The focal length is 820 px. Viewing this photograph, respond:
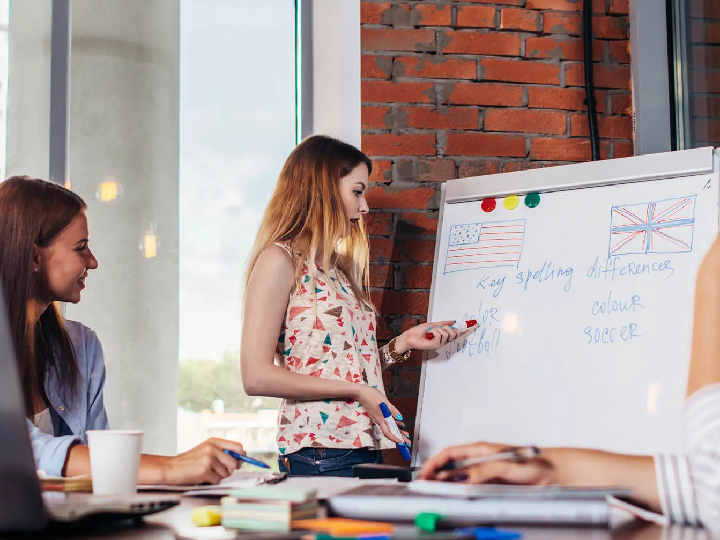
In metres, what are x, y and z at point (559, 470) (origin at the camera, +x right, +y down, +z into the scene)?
(0.24, 0.24, 0.97)

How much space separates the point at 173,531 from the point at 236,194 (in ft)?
7.33

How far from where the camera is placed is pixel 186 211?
9.69 feet

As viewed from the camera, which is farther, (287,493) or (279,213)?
(279,213)

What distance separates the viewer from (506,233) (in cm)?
233

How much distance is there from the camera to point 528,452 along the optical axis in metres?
0.93

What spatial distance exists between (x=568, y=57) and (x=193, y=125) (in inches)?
53.6

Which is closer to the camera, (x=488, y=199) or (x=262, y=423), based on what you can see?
(x=488, y=199)

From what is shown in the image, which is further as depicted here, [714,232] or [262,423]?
[262,423]

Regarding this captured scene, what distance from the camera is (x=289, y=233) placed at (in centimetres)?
230

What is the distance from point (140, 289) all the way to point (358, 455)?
1.14 metres

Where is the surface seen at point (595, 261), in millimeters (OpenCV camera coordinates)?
(622, -23, 2151)

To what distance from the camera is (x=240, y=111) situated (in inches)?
119

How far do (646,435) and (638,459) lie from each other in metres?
1.08

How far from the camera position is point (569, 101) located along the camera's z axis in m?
2.84

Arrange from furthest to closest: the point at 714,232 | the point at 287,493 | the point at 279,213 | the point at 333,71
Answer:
the point at 333,71 > the point at 279,213 > the point at 714,232 > the point at 287,493

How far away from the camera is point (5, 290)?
155 centimetres

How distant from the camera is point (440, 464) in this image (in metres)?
0.97

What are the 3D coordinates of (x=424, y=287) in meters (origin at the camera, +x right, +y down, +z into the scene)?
(0.22, 0.06, 2.71)

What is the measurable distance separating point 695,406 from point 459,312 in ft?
5.07

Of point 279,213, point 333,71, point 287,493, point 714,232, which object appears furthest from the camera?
point 333,71

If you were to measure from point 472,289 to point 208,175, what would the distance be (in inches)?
45.4

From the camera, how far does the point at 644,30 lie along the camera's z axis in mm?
2785
